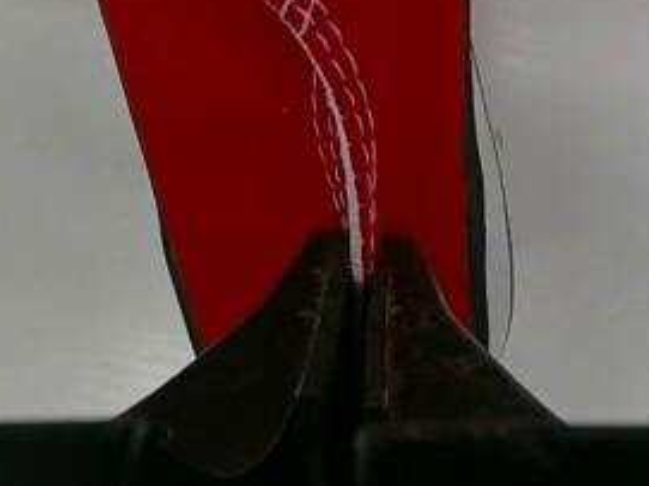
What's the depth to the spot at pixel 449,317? Close to 106 millimetres.
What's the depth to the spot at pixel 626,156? Close to 250 millimetres.
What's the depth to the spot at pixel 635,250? Close to 253 millimetres.
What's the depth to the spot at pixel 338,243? Close to 137 millimetres.
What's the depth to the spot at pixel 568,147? Close to 252 millimetres.
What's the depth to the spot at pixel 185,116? Close to 164 millimetres.
